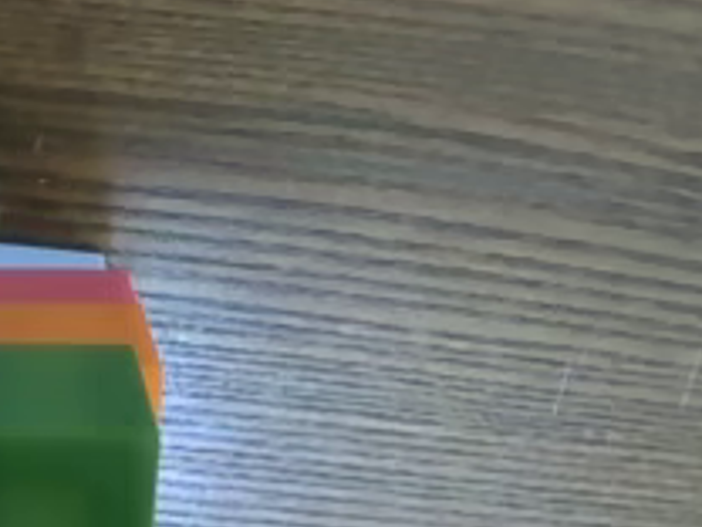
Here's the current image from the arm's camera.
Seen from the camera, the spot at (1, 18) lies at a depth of 18.9 centimeters.
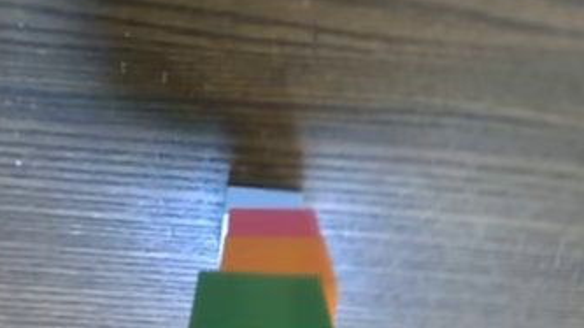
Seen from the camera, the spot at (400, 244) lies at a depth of 20.3 centimeters.
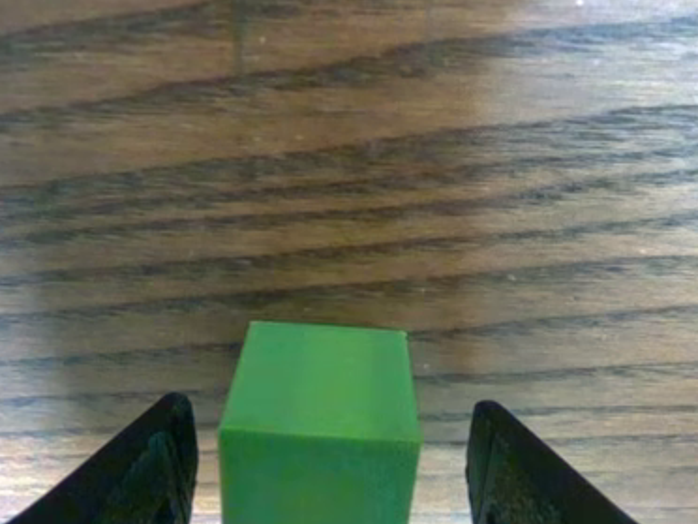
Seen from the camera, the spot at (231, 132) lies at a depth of 8.8 centimeters.
